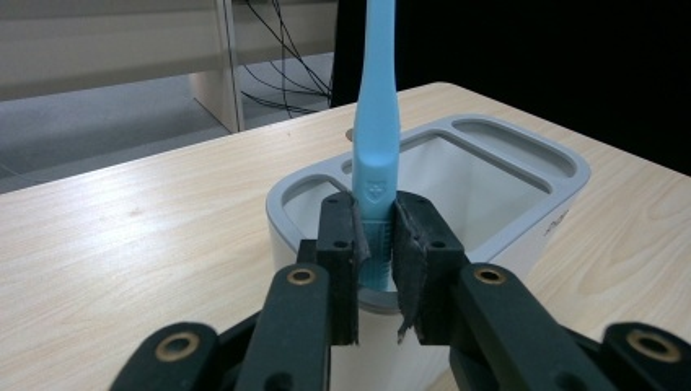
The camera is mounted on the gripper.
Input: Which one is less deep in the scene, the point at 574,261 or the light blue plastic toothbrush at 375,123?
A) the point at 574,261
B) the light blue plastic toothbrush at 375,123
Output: B)
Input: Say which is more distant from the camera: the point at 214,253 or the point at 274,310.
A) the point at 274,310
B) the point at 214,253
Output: B)
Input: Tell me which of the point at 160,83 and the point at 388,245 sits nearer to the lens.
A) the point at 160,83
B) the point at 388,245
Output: B)
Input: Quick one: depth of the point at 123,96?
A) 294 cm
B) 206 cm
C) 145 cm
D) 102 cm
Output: B)
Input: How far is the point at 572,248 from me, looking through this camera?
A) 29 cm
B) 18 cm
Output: A)
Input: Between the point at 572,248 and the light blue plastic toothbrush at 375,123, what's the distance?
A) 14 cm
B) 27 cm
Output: B)
